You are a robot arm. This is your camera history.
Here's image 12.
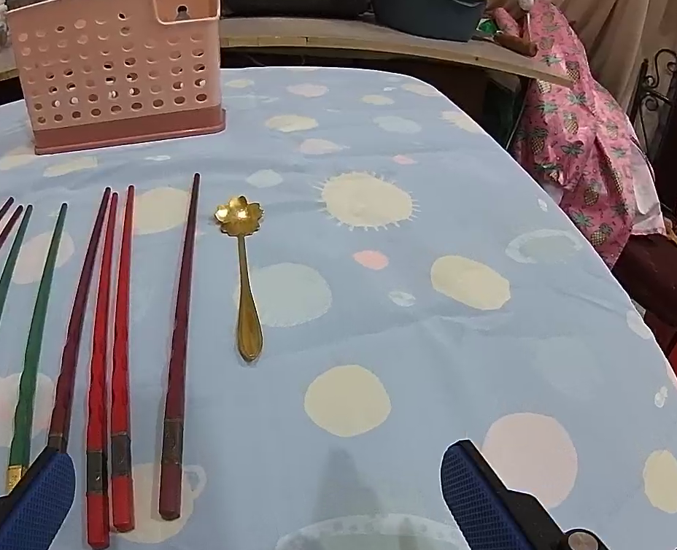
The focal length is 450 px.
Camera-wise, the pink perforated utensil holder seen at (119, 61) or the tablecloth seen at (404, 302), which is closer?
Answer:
The closer one is the tablecloth.
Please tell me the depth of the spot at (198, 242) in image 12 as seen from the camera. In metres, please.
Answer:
Approximately 0.255 meters.
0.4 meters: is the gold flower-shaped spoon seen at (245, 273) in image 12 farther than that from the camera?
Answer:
No
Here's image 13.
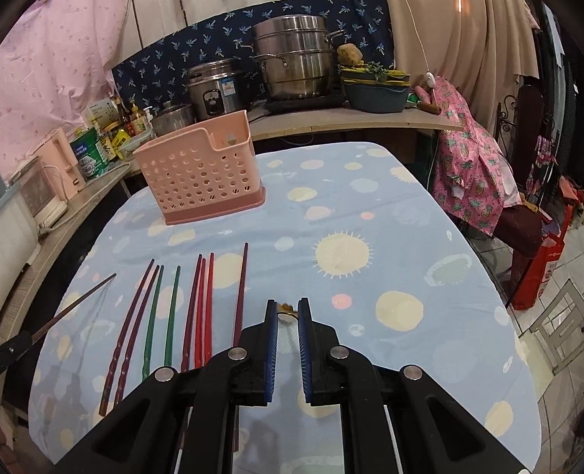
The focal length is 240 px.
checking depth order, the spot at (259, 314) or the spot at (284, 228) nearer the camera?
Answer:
The spot at (259, 314), it seems.
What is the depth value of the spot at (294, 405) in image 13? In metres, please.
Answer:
Close to 0.154 meters.
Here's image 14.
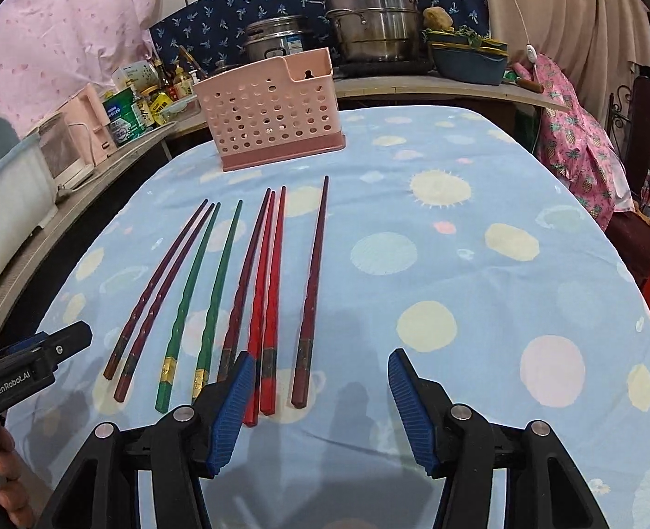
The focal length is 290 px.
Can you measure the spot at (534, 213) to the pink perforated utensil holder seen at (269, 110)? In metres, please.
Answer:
Estimated: 0.327 meters.
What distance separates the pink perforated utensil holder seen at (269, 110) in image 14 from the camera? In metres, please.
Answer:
Around 0.332 meters.
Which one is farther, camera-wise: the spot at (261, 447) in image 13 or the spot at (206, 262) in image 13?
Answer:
the spot at (206, 262) in image 13
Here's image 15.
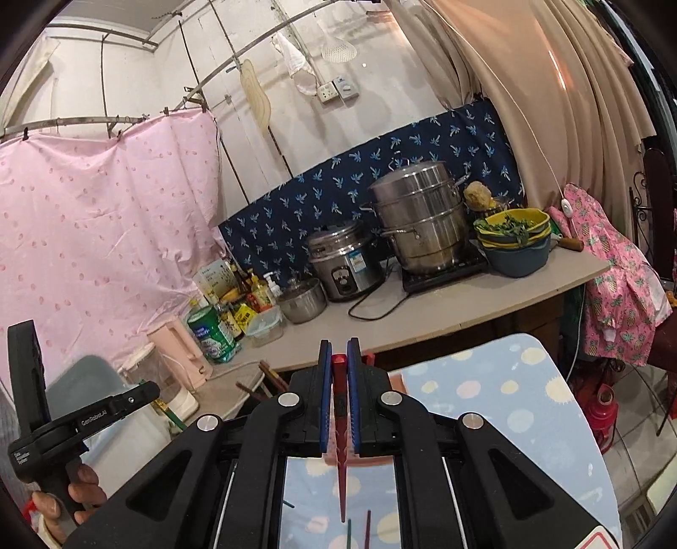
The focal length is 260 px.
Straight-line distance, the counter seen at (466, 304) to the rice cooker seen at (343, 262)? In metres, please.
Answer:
That's roughly 0.441 meters.
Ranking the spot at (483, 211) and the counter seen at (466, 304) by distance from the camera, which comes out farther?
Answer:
The spot at (483, 211) is the farther one.
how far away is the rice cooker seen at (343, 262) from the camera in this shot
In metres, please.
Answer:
The depth is 0.908 meters.
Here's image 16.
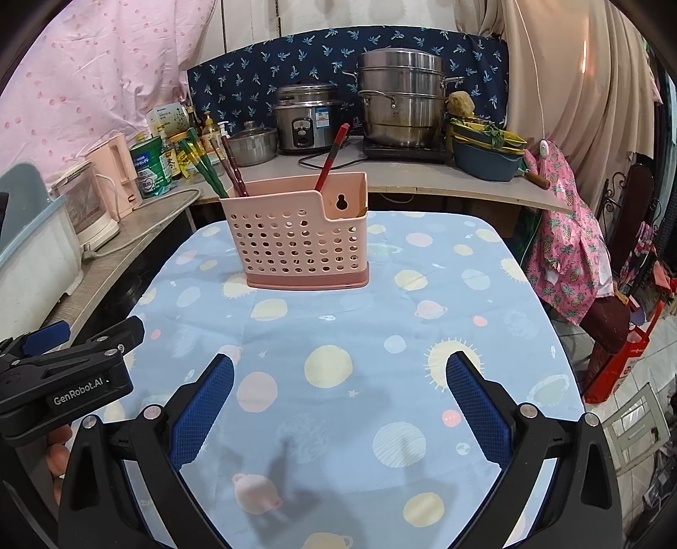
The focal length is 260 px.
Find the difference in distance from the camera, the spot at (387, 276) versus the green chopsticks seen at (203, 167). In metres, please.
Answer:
0.120 meters more distance.
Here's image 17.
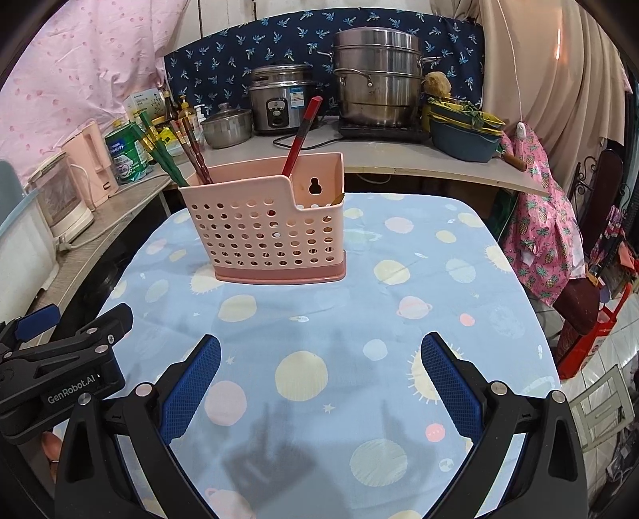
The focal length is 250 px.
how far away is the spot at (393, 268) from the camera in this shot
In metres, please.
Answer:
0.321 meters from the camera.
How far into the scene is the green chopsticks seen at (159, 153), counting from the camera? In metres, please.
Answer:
Estimated at 0.199 meters.
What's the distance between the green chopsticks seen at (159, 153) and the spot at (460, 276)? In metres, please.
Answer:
Close to 0.396 meters.
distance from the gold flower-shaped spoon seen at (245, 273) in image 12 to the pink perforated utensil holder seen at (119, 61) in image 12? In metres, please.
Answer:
Roughly 0.234 meters.
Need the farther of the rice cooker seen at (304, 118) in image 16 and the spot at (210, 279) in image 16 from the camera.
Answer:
The rice cooker seen at (304, 118) in image 16 is further.
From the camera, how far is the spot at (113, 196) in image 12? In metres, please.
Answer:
Depth: 0.286 meters.
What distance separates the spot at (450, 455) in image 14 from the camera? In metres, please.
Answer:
0.058 meters or so.
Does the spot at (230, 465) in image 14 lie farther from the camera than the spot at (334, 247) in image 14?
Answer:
No
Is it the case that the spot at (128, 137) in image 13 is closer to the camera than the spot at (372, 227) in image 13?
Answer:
No
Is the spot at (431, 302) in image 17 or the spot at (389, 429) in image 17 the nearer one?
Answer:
The spot at (389, 429) in image 17 is nearer the lens.
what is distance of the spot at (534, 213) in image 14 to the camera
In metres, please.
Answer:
It's roughly 0.211 meters from the lens.
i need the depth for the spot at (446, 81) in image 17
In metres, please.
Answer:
The spot at (446, 81) in image 17 sits about 0.583 meters away.
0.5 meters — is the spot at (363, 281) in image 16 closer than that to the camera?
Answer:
Yes
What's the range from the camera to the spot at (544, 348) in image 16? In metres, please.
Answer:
Looks like 0.251 meters.
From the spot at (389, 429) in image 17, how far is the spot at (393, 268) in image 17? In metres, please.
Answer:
The distance is about 0.203 meters.
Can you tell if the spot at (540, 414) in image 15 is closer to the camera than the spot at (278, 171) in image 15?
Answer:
Yes
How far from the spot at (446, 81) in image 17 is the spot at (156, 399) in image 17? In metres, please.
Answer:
About 0.987 meters.
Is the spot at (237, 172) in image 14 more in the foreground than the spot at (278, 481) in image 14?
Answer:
No
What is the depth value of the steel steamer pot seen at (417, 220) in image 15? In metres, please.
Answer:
About 0.712 meters.
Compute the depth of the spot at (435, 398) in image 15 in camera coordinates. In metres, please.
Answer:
Depth: 0.446 meters.
